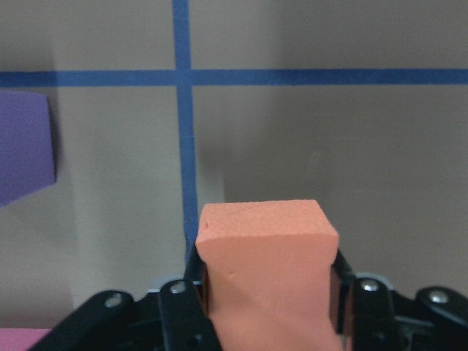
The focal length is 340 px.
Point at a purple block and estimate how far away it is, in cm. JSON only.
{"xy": [26, 159], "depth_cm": 19.2}
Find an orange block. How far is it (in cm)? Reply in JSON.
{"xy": [268, 252], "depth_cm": 13.4}
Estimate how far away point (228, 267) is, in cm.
13.5
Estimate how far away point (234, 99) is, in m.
0.217
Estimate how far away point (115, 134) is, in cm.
22.0
